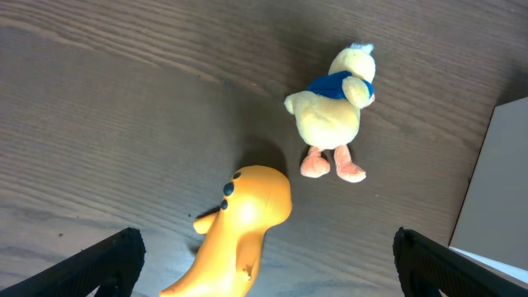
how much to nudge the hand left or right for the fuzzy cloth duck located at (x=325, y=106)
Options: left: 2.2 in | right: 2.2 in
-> right: 2.2 in
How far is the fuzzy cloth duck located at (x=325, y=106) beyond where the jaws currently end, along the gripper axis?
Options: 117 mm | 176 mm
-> 176 mm
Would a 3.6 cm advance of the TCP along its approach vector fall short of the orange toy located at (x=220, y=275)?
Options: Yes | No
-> Yes
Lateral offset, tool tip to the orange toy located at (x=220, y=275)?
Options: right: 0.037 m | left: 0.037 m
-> left: 0.037 m
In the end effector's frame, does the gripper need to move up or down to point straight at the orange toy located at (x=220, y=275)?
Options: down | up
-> down
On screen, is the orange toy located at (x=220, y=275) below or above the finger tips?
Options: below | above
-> below
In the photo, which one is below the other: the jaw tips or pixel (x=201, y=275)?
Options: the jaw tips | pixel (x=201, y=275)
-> pixel (x=201, y=275)
